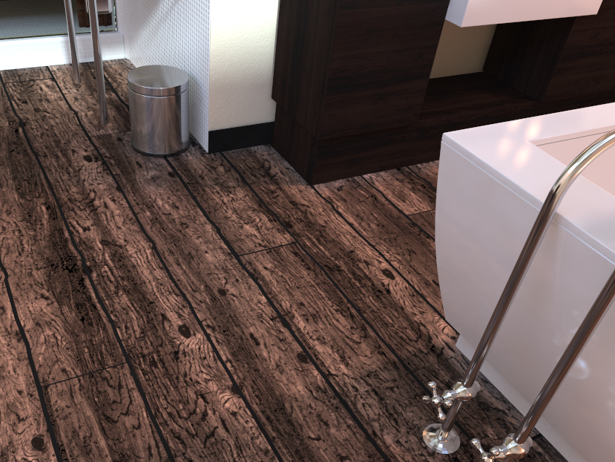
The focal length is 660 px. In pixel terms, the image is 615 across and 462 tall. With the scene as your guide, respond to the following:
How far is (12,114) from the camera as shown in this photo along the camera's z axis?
8.50 feet

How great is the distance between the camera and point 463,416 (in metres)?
1.60

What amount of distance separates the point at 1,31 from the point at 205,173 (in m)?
1.27

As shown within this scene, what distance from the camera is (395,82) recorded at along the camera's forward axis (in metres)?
2.22

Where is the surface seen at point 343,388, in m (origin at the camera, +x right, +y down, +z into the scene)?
(0.09, 0.39, 1.62)

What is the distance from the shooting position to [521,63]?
2.72m

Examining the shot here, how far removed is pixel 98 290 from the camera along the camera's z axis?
5.92ft

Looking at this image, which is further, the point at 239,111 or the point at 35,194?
the point at 239,111

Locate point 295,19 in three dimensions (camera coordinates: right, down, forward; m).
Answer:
(-0.04, -0.69, 2.17)

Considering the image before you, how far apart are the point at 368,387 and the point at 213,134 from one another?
3.95ft

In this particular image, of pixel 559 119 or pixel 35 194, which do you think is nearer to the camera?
pixel 559 119

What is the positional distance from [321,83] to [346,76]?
0.08 meters

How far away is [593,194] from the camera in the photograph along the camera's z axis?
1.15 m

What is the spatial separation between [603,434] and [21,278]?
58.7 inches

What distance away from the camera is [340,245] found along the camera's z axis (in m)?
2.09

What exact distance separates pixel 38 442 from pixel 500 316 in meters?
1.01

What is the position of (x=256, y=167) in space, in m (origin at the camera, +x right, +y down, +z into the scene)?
(-0.19, -0.24, 2.44)

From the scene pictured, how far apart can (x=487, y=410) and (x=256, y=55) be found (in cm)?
142

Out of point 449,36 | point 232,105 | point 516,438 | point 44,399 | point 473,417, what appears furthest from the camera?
point 449,36

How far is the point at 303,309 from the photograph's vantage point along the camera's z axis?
6.02ft

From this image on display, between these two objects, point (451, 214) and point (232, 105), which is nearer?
point (451, 214)

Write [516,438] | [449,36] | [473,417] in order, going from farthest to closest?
[449,36]
[473,417]
[516,438]

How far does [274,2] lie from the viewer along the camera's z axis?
2244 mm
